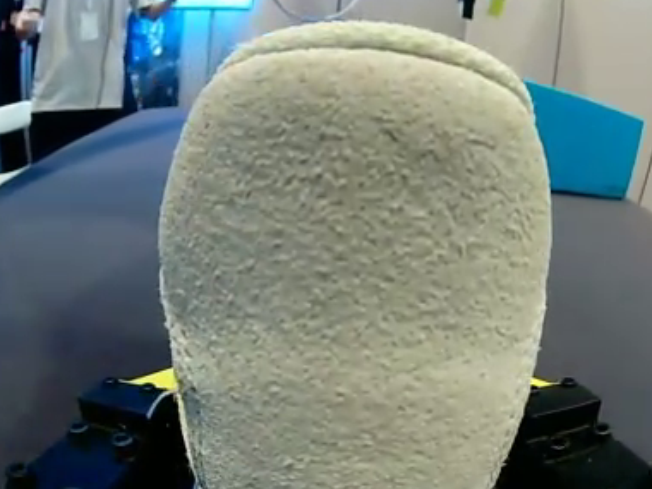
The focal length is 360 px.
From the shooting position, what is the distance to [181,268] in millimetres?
57

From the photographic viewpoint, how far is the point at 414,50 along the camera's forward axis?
50 mm

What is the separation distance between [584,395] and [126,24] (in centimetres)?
156.0

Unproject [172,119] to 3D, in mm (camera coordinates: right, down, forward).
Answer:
(-334, -267, 699)

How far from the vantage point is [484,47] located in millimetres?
1579

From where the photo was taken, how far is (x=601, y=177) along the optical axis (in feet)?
1.392

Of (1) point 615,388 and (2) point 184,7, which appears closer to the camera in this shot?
(1) point 615,388

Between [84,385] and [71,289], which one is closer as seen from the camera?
[84,385]

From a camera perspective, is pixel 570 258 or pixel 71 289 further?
pixel 570 258

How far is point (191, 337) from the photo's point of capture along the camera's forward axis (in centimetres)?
5.8

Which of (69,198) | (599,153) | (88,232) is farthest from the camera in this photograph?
(599,153)

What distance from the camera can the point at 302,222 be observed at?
5.1 cm

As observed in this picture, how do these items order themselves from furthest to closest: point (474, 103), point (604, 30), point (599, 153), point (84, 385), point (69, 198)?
point (604, 30) > point (599, 153) > point (69, 198) > point (84, 385) > point (474, 103)

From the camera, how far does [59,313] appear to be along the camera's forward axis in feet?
0.525

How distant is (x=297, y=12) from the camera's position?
1.646 metres

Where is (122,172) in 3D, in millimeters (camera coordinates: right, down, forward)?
(-239, -82, 371)

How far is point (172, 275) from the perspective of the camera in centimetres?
5.9

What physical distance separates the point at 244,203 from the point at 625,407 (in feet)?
0.639

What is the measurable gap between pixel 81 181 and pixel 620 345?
0.511 metres

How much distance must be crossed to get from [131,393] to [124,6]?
1.504 m

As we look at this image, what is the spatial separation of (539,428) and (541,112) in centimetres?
43.0

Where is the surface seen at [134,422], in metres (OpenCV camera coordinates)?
(-0.042, 0.039, 0.065)

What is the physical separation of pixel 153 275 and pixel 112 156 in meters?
0.326
